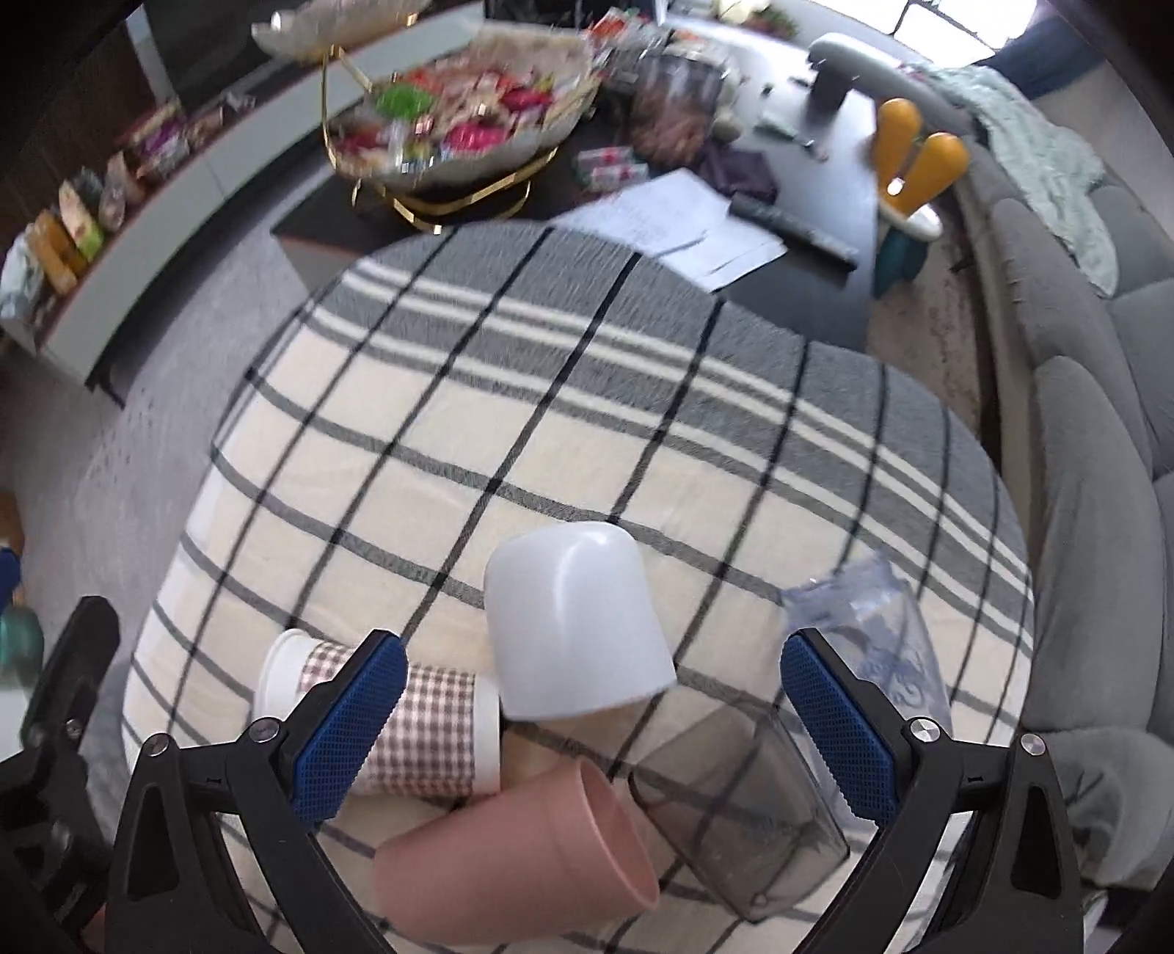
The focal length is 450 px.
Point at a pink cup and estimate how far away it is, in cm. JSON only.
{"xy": [548, 856], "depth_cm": 11.6}
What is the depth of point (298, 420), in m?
0.22
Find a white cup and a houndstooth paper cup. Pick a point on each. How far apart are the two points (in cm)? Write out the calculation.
White cup: pixel (577, 637), depth: about 14.2 cm
Houndstooth paper cup: pixel (438, 743), depth: about 13.7 cm
Offset across the image: about 6.4 cm
Depth offset = 14.2 - 13.7 = 0.5 cm
Distance = sqrt(offset across the image^2 + depth offset^2) = sqrt(6.4^2 + 0.5^2) = 6.4 cm
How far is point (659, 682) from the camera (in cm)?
14.4
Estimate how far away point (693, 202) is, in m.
0.40
